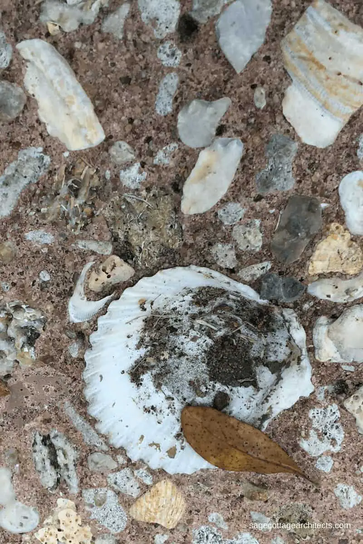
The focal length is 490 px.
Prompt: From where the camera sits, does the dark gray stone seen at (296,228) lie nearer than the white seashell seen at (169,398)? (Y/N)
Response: Y

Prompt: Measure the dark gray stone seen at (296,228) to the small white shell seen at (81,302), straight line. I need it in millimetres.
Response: 80

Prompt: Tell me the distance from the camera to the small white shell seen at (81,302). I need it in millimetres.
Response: 177

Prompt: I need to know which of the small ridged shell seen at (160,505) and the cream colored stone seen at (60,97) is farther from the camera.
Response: small ridged shell

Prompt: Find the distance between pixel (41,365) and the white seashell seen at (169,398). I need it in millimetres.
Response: 51

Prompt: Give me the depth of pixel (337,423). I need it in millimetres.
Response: 182

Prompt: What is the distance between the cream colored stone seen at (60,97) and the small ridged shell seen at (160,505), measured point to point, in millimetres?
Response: 152

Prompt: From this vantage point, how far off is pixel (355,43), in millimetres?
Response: 147

